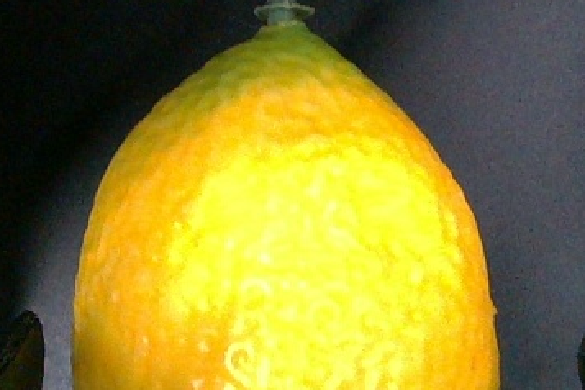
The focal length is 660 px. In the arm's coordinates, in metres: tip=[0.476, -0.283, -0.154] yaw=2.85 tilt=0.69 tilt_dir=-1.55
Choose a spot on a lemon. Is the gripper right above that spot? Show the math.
Lemon: pixel (292, 287)
Spot straight below the gripper: (309, 341)
Gap right in the picture: about 0.003 m
Gap up in the picture: about 0.008 m
Picture right, in the arm's axes = (cos(yaw), sin(yaw)) = (cos(2.85), sin(2.85)) = (-0.958, 0.287)
Picture up, in the arm's axes = (-sin(yaw), cos(yaw)) = (-0.287, -0.958)
Move = gap right * picture right + gap up * picture up = 0.003 * (-0.958, 0.287) + 0.008 * (-0.287, -0.958) = (-0.005, -0.007) m
Goal = tip + move = (0.476, -0.283) + (-0.005, -0.007) = (0.471, -0.290) m
Length of the move = sqrt((-0.005)^2 + (-0.007)^2) = 0.009 m
Lined up (within 0.02 m)? 0.009 < 0.02, so yes
